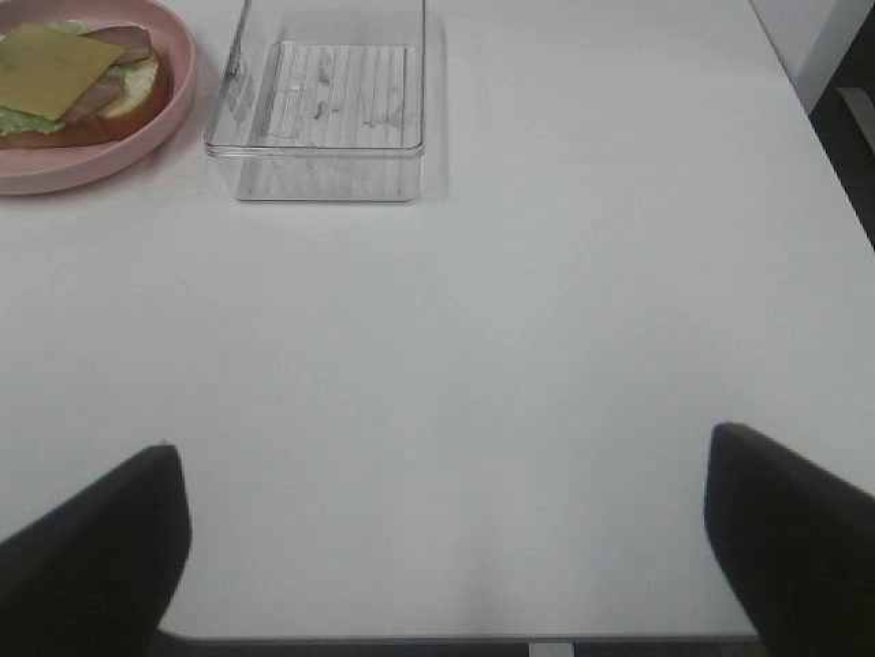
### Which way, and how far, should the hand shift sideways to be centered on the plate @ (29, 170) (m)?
It comes to 0.261 metres left.

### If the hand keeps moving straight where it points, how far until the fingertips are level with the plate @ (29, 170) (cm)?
It's 35.9 centimetres.

